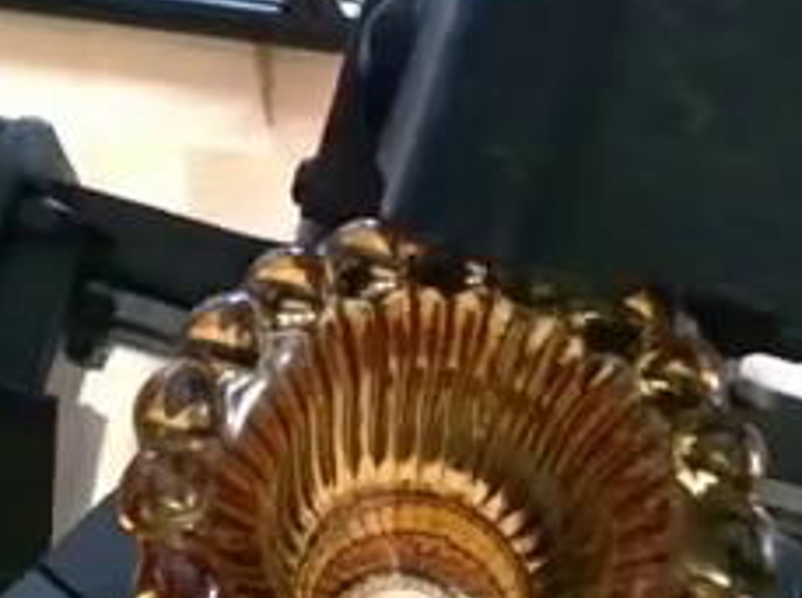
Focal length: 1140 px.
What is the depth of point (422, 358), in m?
0.076
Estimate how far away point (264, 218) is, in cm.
50.4
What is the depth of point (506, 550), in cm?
7.5
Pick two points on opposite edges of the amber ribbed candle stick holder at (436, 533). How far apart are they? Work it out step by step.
Actual size ≈ 3.7 cm
Edges: (134, 559), (772, 559)
Size in the image = 772 − 134 = 638 px
